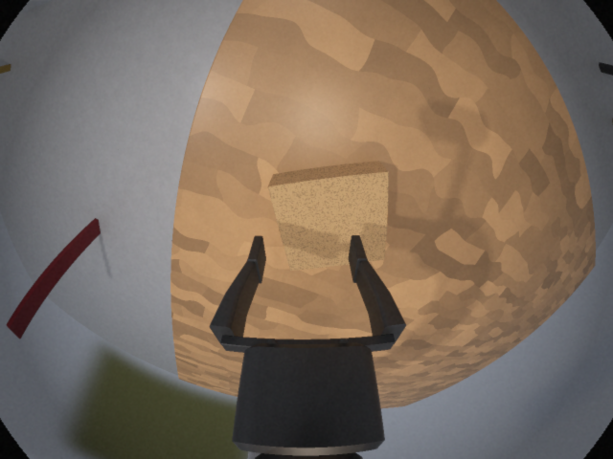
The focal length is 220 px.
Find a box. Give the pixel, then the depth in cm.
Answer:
(330, 212), 17.9 cm

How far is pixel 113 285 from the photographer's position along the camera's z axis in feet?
5.108

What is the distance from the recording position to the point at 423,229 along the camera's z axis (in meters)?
0.221

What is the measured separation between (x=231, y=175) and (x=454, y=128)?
0.690 ft

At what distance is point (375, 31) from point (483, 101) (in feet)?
0.390

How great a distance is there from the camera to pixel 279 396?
0.236 feet

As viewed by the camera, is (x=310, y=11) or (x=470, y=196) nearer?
(x=310, y=11)

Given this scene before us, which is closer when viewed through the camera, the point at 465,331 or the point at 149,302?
the point at 465,331

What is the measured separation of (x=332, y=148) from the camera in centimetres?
17.8

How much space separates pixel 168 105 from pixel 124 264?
133.2 centimetres

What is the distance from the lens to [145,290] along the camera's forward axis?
1.535 metres

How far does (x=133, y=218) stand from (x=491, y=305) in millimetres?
1685

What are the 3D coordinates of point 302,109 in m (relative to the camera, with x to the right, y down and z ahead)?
(-0.003, -0.095, 0.159)

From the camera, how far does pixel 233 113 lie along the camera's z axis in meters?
0.160

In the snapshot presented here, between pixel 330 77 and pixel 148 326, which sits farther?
pixel 148 326

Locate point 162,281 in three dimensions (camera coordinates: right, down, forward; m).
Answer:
(-1.110, 0.402, 1.446)

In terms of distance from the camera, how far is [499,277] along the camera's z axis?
10.80 inches

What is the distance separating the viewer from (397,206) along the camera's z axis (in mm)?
207
